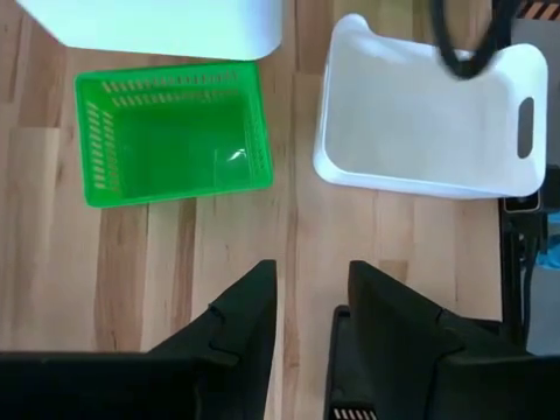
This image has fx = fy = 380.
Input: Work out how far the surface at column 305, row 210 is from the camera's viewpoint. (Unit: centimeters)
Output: about 37.7 centimeters
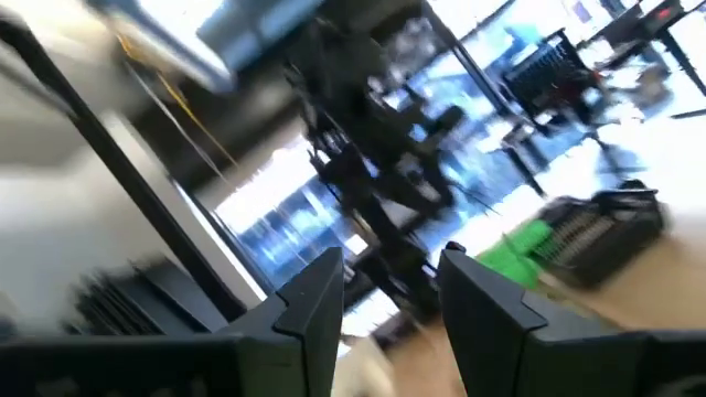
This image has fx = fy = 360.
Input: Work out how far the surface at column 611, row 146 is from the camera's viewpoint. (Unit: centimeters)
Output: about 317.6 centimeters
